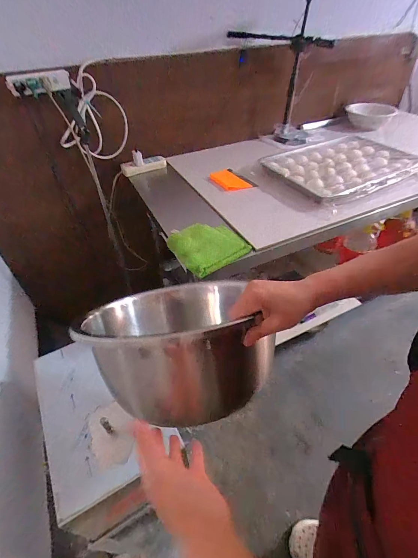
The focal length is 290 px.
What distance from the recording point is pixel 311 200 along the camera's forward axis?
3.452 ft

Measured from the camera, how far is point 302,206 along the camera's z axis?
3.430ft

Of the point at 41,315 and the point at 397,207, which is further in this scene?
the point at 41,315

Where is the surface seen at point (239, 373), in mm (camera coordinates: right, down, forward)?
(49, 153, 470)

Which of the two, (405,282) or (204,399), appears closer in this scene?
(405,282)

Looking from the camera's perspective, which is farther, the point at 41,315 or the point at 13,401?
the point at 41,315

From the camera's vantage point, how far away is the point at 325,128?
157.3 centimetres

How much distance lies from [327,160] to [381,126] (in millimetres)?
653

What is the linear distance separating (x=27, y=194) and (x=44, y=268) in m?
0.410

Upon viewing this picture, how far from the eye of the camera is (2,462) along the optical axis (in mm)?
942

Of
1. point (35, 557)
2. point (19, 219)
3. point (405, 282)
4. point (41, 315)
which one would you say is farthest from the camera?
point (41, 315)

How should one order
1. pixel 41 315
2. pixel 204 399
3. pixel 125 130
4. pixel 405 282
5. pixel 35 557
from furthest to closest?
pixel 41 315
pixel 125 130
pixel 35 557
pixel 204 399
pixel 405 282

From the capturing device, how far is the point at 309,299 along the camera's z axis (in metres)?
0.406

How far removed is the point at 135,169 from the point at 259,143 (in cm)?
61.4

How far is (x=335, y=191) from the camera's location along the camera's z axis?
41.56 inches

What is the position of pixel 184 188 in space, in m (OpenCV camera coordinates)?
(-0.125, -0.460, 1.468)

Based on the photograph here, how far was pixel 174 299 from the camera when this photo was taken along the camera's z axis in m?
0.755

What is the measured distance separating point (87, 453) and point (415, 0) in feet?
8.407

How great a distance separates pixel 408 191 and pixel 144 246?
119.7cm

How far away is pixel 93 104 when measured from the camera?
108.9 centimetres

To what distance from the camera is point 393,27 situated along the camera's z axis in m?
1.578

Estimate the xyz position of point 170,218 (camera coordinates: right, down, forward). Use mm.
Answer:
(-224, -350, 1670)

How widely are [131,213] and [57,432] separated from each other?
92.3cm
